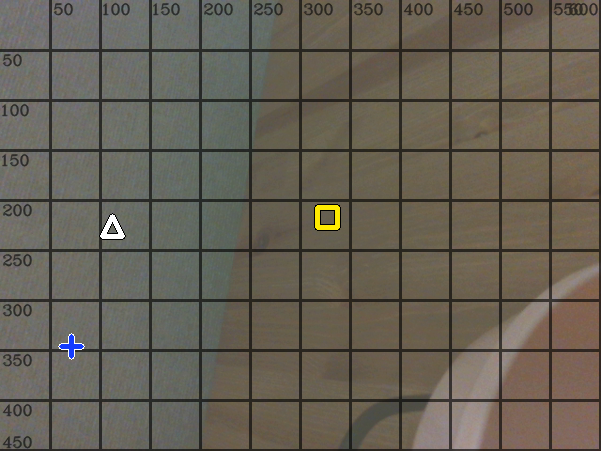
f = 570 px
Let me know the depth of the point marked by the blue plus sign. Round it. 52 centimetres
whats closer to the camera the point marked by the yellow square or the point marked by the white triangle the point marked by the yellow square
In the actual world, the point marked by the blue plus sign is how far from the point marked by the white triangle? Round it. 12 centimetres
